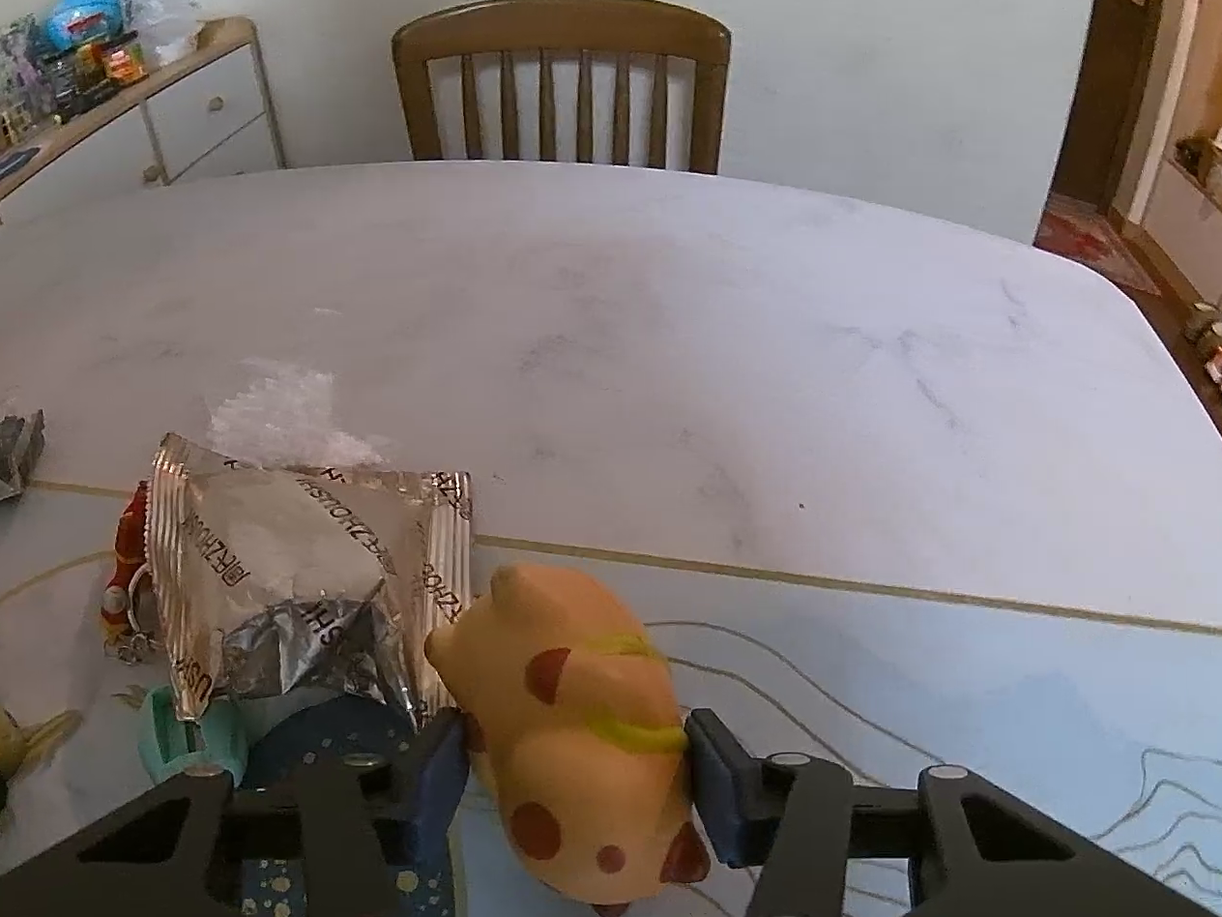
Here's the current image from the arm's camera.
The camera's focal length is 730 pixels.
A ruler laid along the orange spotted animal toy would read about 6.6 cm.
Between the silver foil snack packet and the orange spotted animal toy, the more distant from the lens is the silver foil snack packet.
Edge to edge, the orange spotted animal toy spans 3.9 cm.
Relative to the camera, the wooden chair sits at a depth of 72.9 cm.
